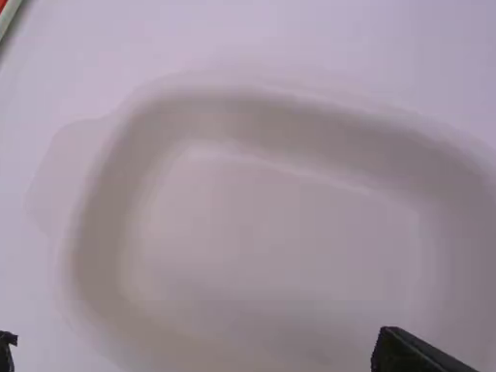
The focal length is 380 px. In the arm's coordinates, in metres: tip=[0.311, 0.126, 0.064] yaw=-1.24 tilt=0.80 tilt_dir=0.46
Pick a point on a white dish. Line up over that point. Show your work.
White dish: at (269, 102)
Spot straight below the gripper: (223, 348)
Gap right in the picture ≈ 0.029 m
Gap up in the picture ≈ 0.116 m
Picture right, in the arm's axes = (cos(yaw), sin(yaw)) = (cos(-1.24), sin(-1.24)) = (0.325, -0.946)
Picture up, in the arm's axes = (-sin(yaw), cos(yaw)) = (0.946, 0.325)
Move = gap right · picture right + gap up · picture up = 0.029 · (0.325, -0.946) + 0.116 · (0.946, 0.325) = (0.119, 0.010) m
New position = tip + move = (0.311, 0.126) + (0.119, 0.010) = (0.430, 0.136) m
Distance to move = √(0.119² + 0.010²) = 0.119 m
Lined up before the move (within 0.02 m)? 0.119 ≥ 0.02, so no
